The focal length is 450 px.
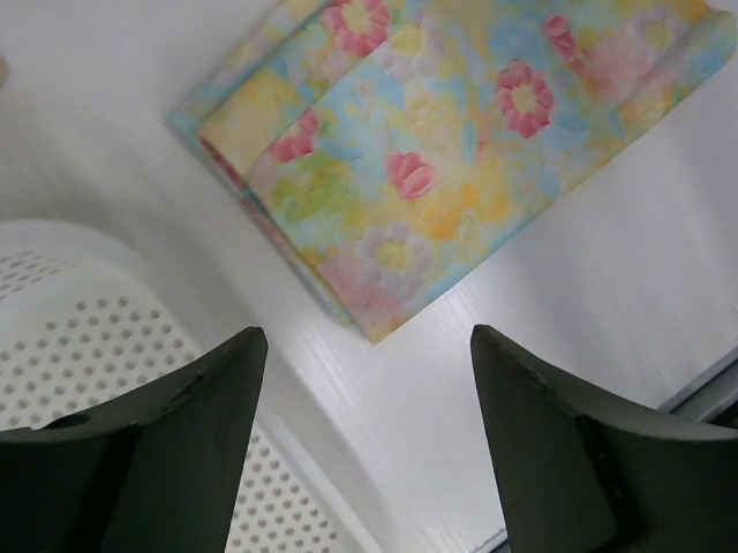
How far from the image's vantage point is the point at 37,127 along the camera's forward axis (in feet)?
0.889

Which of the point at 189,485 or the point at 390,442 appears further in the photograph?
the point at 390,442

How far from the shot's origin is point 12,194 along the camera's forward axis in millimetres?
271

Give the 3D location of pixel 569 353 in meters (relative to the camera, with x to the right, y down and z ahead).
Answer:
(0.156, 0.064, 0.350)

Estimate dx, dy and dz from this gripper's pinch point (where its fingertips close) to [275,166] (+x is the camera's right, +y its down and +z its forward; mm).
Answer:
(-56, -81, 119)

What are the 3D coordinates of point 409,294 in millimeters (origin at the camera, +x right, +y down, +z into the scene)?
(26, 14, 302)

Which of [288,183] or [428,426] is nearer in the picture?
[288,183]

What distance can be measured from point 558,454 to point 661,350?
1.165ft

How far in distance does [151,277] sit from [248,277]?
2.41 inches

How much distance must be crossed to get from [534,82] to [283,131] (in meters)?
0.175

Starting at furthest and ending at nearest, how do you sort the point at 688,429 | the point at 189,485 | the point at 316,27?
1. the point at 316,27
2. the point at 189,485
3. the point at 688,429

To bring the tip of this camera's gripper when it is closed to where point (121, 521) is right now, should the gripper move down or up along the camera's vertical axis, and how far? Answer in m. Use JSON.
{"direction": "down", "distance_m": 0.019}

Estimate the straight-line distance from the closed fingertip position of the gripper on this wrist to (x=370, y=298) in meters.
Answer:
0.148

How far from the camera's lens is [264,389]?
309 mm

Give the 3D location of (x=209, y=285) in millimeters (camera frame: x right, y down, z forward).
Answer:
(-108, 8, 296)

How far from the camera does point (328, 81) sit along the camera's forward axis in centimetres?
27.2

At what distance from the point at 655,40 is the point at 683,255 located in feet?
0.553

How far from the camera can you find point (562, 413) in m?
0.078

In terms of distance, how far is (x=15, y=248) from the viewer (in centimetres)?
20.7

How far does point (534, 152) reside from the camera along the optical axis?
0.304m

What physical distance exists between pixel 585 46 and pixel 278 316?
29.1 cm

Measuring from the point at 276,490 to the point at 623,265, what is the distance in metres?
0.314

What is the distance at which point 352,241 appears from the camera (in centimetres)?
29.4

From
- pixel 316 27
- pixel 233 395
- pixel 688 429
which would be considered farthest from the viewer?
pixel 316 27

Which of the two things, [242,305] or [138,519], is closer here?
[138,519]

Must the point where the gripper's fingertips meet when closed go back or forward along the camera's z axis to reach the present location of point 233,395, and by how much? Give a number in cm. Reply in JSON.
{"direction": "back", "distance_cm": 3.7}

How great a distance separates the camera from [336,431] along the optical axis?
1.053 feet
